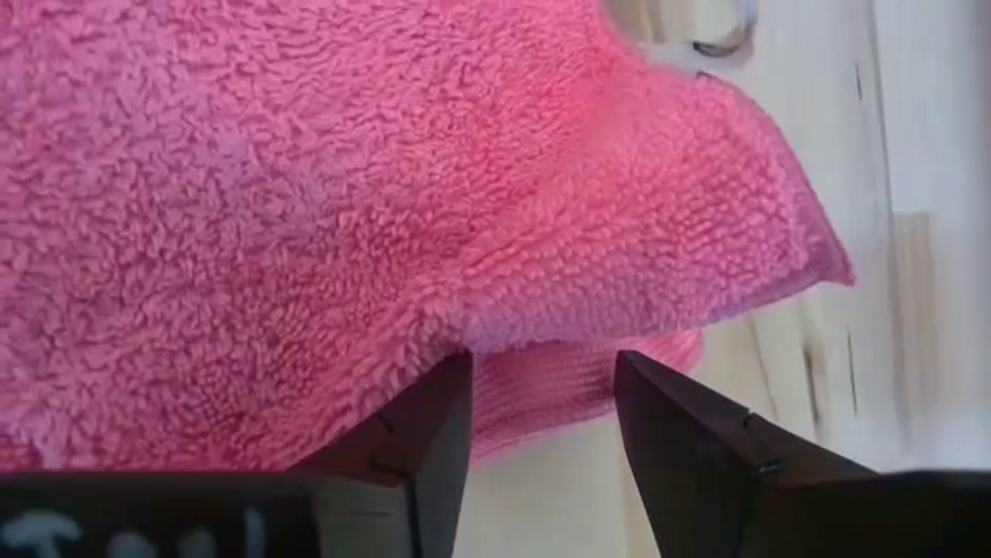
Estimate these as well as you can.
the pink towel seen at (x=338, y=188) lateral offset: left by 0.042 meters
